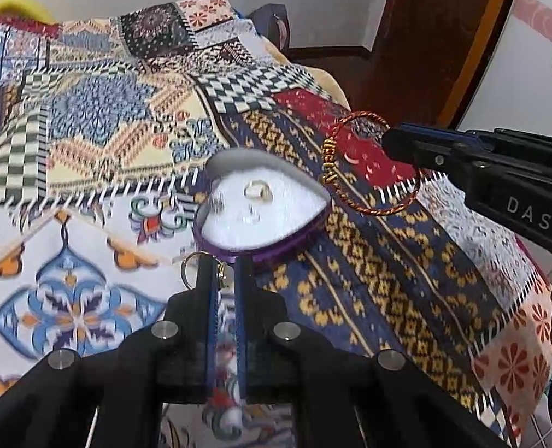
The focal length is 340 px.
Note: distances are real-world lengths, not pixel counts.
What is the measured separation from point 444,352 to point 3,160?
0.392 m

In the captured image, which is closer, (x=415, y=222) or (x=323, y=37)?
(x=415, y=222)

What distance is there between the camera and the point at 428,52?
5.416 ft

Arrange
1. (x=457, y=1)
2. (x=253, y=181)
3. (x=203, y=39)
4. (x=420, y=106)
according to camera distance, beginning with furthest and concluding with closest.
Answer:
(x=420, y=106), (x=457, y=1), (x=203, y=39), (x=253, y=181)

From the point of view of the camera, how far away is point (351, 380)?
71 mm

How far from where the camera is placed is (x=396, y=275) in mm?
244

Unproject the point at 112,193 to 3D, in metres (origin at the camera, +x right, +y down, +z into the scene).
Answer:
(-0.133, -0.023, 0.250)

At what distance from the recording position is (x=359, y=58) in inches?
81.18

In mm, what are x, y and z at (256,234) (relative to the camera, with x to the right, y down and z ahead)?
(-14, 7, 234)

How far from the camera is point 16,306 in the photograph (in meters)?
0.154

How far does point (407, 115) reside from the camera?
176.9cm

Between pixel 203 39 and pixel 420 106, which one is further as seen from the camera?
pixel 420 106

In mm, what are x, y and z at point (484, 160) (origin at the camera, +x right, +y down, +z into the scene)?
(92, -24, 124)

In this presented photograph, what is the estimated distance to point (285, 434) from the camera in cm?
16.8

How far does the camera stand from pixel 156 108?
31.1cm

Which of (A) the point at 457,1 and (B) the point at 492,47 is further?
(A) the point at 457,1

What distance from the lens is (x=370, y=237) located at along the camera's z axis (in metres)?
0.265

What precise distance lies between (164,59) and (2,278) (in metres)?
0.559

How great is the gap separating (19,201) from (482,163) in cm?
30.1

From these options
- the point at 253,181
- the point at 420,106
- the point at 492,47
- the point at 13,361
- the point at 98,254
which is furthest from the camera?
the point at 420,106

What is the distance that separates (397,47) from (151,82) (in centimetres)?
198.9

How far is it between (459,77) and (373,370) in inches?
49.84

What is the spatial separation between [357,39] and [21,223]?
2333mm
